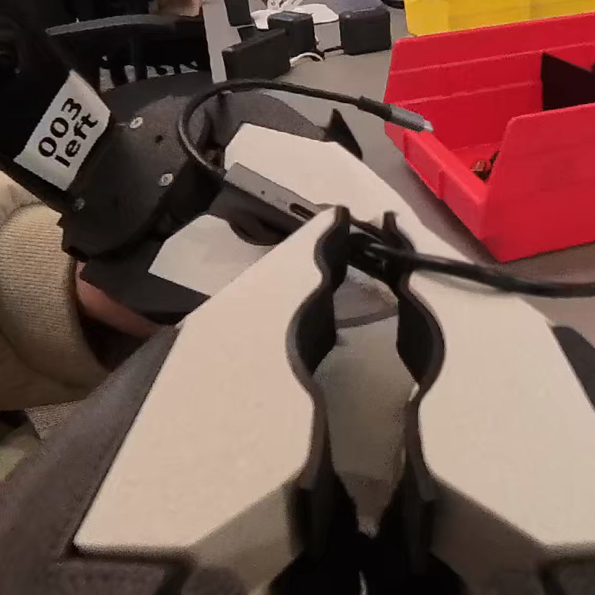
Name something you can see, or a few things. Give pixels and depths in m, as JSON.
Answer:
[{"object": "like white sticker", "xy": [66, 140], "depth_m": 0.231}]

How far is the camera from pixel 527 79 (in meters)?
0.492

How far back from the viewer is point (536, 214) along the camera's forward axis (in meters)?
0.342

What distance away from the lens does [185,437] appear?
7.9cm

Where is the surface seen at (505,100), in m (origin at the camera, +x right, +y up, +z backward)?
(0.191, 0.179, -0.498)

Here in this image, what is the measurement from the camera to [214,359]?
0.092 meters

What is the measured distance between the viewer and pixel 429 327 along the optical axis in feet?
0.314

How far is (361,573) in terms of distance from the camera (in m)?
0.217

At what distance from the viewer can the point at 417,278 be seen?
4.15 inches

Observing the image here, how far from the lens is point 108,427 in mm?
83
